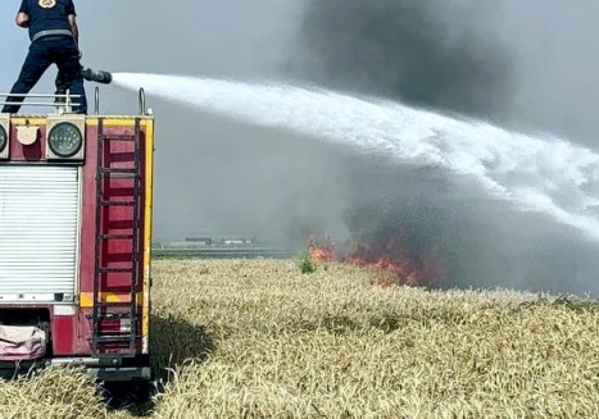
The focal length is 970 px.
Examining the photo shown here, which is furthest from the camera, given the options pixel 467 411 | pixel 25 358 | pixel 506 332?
pixel 506 332

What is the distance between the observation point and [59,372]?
9.53 meters

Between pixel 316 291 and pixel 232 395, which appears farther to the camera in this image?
pixel 316 291

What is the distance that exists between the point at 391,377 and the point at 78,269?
3.51m

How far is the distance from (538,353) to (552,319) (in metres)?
2.16

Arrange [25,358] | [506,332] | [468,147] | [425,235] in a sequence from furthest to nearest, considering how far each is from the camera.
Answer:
[425,235], [468,147], [506,332], [25,358]

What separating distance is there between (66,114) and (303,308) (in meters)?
8.93

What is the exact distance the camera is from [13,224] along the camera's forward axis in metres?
10.1

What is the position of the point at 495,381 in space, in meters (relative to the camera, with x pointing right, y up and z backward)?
(1.99, -1.75, -9.85)

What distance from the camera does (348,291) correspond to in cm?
2434

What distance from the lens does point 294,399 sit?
8.30 m

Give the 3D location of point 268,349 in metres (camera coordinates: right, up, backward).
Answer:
(-0.40, -1.80, -12.42)

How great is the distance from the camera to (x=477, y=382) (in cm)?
996

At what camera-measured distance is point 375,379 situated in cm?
1012

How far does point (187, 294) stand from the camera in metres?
23.0

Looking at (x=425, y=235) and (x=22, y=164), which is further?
(x=425, y=235)

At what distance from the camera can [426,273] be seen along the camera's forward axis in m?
32.9

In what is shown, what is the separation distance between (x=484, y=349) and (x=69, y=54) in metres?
6.30

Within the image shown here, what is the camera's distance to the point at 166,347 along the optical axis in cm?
1330

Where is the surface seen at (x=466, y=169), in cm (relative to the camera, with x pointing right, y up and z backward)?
(379, 90, -2219)

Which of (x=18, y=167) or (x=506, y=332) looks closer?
(x=18, y=167)

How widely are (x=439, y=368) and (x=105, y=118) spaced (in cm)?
463

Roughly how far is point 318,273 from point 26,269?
2362 cm
